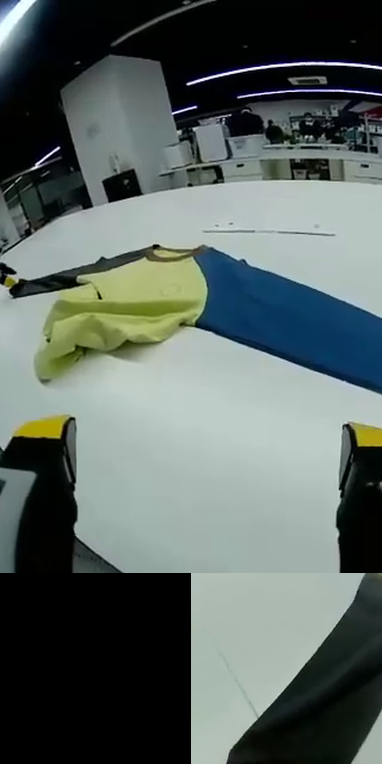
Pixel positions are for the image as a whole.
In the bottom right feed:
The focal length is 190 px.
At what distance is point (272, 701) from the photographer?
17.7 centimetres

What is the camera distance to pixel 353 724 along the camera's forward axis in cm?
16.2

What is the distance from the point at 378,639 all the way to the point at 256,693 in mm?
161

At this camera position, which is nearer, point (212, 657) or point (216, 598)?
point (212, 657)

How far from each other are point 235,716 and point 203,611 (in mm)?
191

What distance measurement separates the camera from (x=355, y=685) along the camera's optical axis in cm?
18.5

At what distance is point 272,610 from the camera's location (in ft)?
0.874

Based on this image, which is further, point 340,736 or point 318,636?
point 318,636

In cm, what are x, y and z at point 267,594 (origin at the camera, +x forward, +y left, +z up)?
(29.7, 2.5, 12.1)

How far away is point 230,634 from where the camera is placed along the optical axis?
0.770 feet

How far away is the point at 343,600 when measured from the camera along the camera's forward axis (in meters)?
0.290

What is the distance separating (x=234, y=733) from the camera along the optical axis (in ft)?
0.507

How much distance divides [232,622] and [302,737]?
0.178 m

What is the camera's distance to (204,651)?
0.216m

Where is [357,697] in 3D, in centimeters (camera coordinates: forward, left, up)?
(17.9, -7.3, -2.6)

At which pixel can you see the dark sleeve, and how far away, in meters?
(336,692), 0.178 meters

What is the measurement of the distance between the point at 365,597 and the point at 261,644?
211mm

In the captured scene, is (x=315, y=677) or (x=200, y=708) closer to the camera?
(x=200, y=708)
